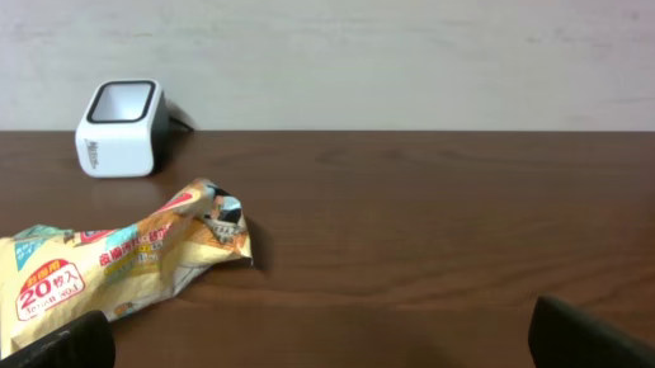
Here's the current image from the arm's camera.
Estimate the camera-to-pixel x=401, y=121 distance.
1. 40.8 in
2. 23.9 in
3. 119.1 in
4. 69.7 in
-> 2
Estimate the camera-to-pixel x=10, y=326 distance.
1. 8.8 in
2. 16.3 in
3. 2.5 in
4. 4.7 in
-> 1
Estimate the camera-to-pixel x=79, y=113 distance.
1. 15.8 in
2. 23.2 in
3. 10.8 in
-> 2
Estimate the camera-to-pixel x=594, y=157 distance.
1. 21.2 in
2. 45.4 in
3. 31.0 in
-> 1
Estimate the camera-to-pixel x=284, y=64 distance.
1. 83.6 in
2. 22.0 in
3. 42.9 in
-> 2
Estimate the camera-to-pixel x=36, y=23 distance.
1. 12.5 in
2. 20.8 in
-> 2
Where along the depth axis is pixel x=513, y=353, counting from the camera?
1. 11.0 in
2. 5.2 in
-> 1
